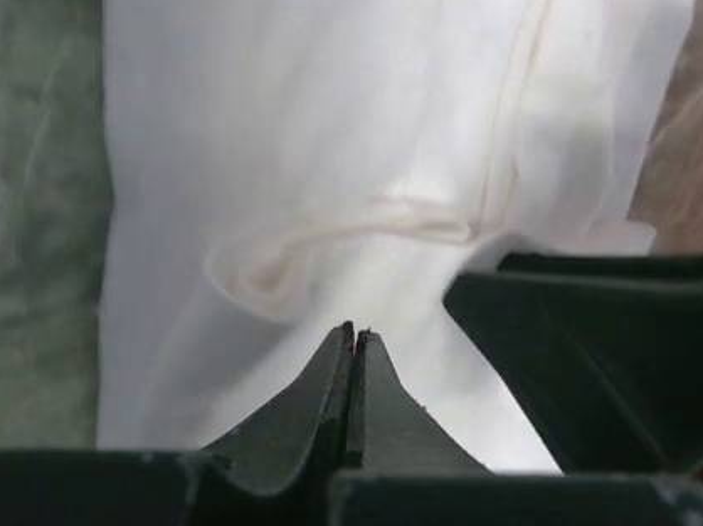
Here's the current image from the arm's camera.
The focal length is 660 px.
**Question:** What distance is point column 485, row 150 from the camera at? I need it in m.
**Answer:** 0.214

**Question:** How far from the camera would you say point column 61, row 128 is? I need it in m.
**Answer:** 0.140

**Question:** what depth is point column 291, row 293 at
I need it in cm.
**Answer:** 17.3

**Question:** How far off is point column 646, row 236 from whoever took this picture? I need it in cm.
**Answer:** 30.5

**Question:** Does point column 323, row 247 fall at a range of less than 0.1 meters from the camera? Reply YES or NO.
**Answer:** NO

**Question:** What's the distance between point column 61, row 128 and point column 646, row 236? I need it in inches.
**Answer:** 10.2

